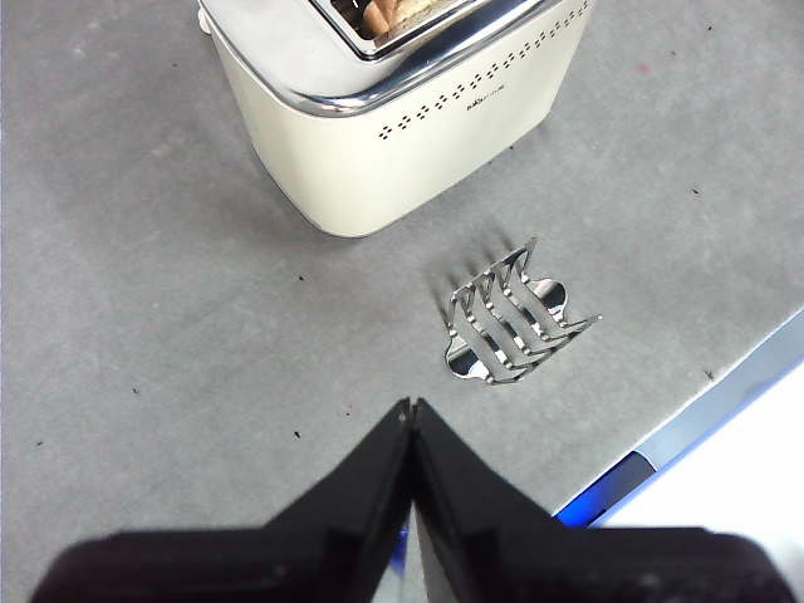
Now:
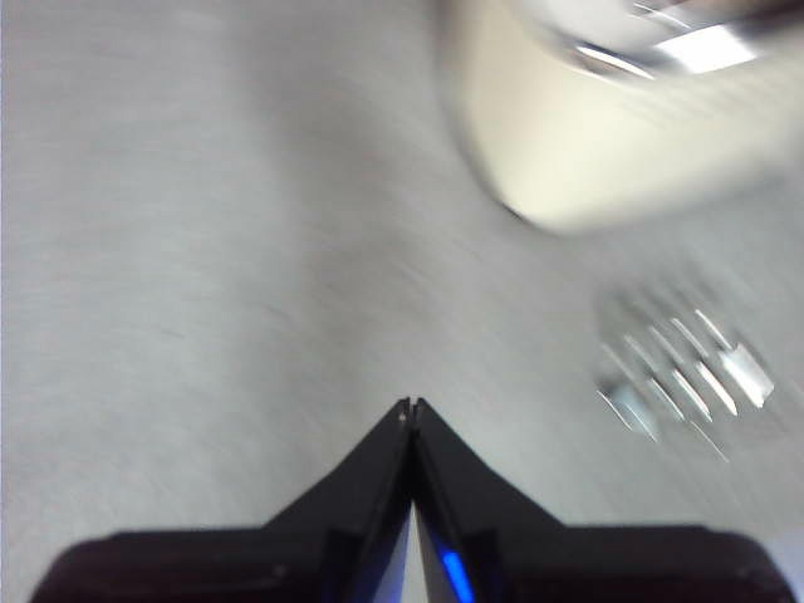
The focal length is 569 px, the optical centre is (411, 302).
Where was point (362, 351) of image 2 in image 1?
[226, 399]
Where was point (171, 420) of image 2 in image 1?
[62, 522]
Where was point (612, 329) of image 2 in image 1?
[443, 308]
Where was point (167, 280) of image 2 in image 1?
[20, 394]
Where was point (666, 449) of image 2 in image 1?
[512, 396]
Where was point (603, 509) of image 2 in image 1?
hidden
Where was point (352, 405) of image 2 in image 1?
[230, 451]
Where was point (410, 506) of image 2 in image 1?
on the gripper
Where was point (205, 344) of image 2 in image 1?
[74, 442]
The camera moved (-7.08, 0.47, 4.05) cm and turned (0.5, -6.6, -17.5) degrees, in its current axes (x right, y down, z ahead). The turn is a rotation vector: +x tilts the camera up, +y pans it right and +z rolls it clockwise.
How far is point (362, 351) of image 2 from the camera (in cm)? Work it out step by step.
Same point in image 1: (226, 399)
Lens distortion: small
Corrected for the turn = (226, 399) rotated by (-0.5, 6.6, 17.5) degrees = (275, 352)
Parallax in x = 275 - 362 = -87 px
Pixels from centre = 275 - 411 = -136 px
Depth = (focal length × move right - pixels from centre × move ahead) / parallax = (569 × (-7.08) - (-136) × 4.05) / (-87) = (-4028.52 - (-550.8)) / (-87) = -3477.72 / (-87) = 40.0 cm
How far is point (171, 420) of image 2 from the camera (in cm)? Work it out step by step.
Same point in image 1: (62, 522)
Lens distortion: small
Corrected for the turn = (62, 522) rotated by (-0.5, 6.6, 17.5) degrees = (99, 415)
Parallax in x = 99 - 171 = -72 px
Pixels from centre = 99 - 411 = -312 px
Depth = (focal length × move right - pixels from centre × move ahead) / parallax = (569 × (-7.08) - (-312) × 4.05) / (-72) = (-4028.52 - (-1263.6)) / (-72) = -2764.92 / (-72) = 38.4 cm
